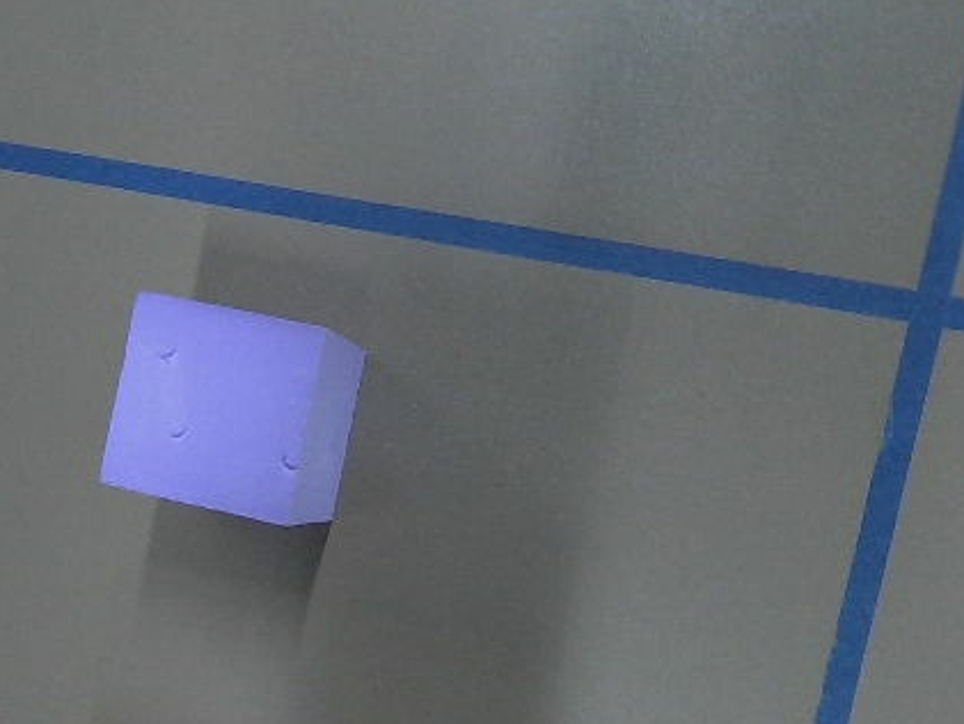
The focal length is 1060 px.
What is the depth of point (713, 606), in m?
0.35
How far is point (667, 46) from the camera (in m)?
0.35
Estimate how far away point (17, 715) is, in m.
0.40
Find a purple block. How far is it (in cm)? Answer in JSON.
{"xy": [232, 413], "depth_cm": 31.5}
